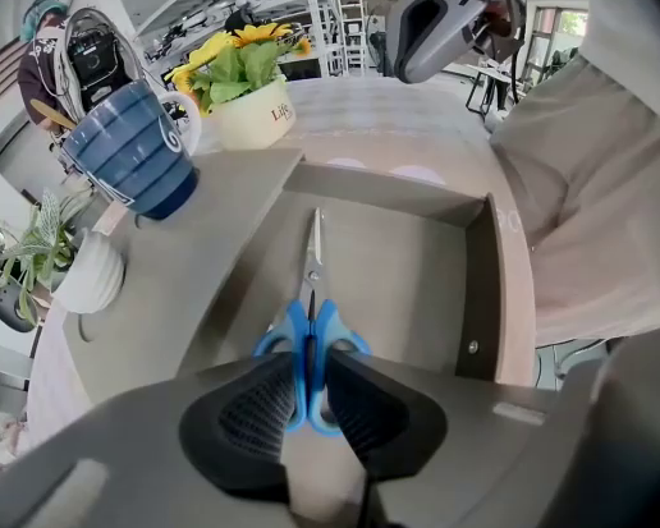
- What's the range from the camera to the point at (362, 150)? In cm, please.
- The point at (362, 150) lies at roughly 20.8 cm from the camera.
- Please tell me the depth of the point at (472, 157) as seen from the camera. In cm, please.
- The range from the camera to the point at (472, 157) is 19.1 cm.
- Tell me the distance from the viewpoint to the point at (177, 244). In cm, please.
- From the lens, the point at (177, 244) is about 10.2 cm away.
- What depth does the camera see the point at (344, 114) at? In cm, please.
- The camera sees the point at (344, 114) at a depth of 26.6 cm.
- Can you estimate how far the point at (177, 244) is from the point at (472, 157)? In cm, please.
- The 3D distance between the point at (472, 157) and the point at (177, 244) comes to 31.3 cm.
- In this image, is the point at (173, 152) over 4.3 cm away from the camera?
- Yes
